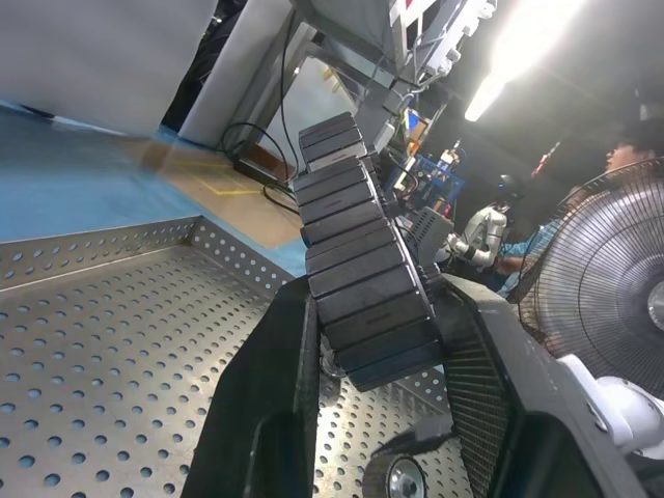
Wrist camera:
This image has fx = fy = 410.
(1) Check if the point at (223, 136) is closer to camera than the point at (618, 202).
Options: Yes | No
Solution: No
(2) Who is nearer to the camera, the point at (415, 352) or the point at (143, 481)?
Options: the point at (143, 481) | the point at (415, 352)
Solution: the point at (415, 352)
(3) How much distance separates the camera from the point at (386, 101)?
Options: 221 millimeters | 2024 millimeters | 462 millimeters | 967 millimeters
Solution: 967 millimeters
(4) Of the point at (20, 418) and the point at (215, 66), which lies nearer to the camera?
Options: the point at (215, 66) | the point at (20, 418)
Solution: the point at (20, 418)
